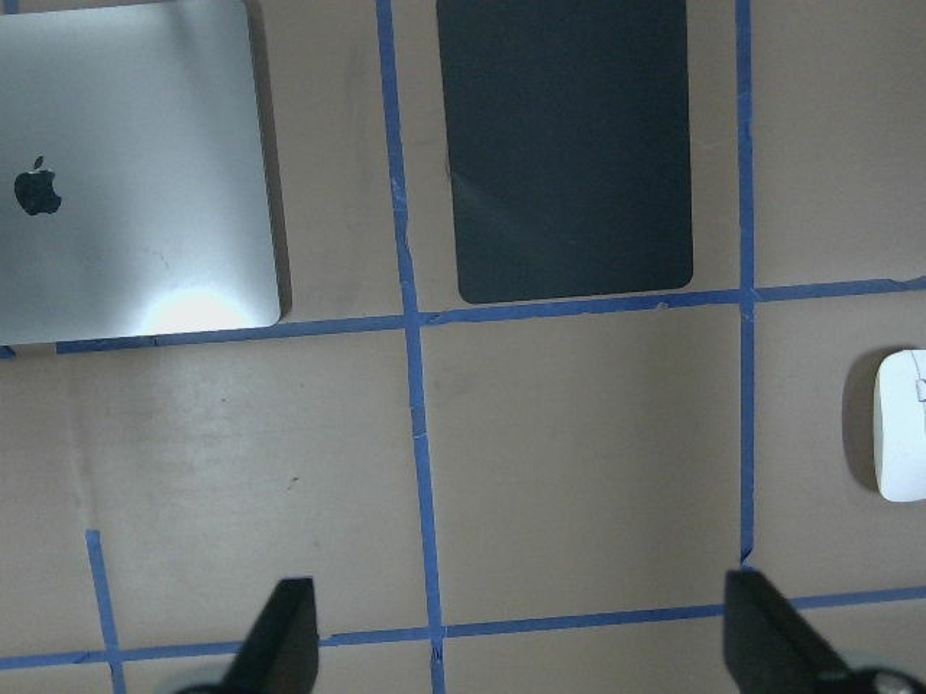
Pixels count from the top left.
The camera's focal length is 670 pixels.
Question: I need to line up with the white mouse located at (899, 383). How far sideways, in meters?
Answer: right 0.286 m

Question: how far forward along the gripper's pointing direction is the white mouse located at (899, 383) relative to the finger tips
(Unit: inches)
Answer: ~12.2 in

